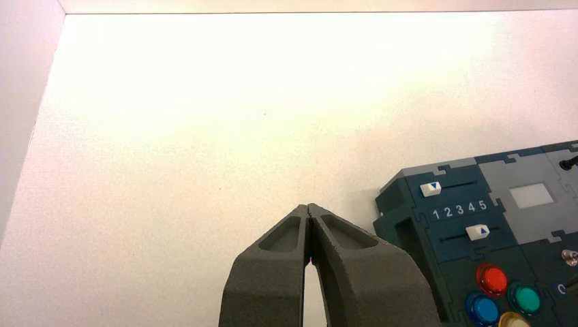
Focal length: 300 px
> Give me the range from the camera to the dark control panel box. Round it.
The z-distance from the camera to the dark control panel box is 13 inches.
